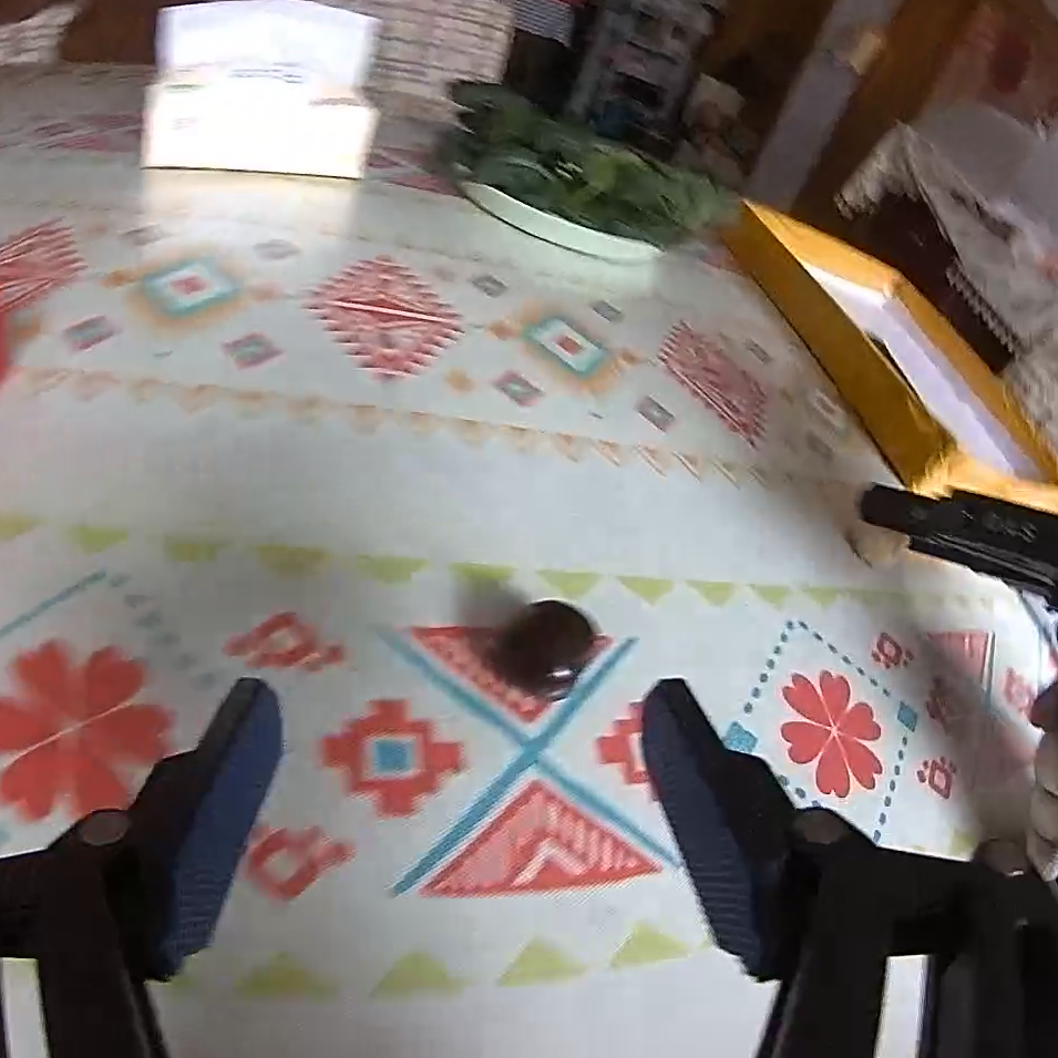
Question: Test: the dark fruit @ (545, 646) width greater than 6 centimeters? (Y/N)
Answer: N

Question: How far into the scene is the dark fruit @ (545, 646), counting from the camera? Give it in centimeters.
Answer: 18.5

